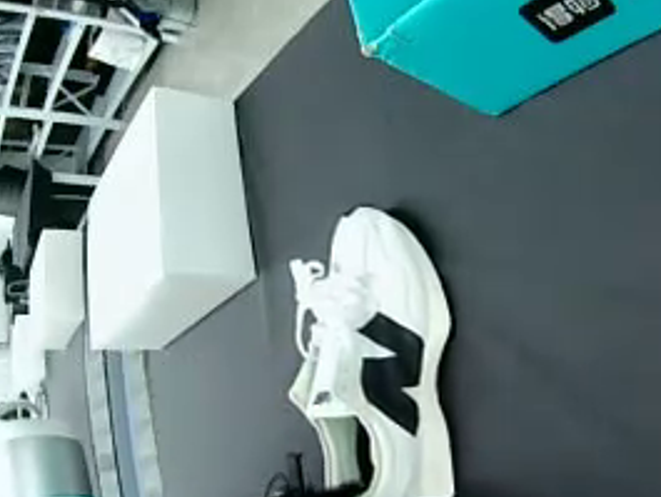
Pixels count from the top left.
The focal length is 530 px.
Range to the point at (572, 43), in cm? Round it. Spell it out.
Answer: Thirty-five centimetres.
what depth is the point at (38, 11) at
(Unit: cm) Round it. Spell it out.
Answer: Two hundred seventy-three centimetres.
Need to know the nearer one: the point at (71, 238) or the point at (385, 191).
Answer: The point at (385, 191).
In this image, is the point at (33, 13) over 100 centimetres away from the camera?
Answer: Yes.
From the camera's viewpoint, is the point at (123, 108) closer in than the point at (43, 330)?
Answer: No.
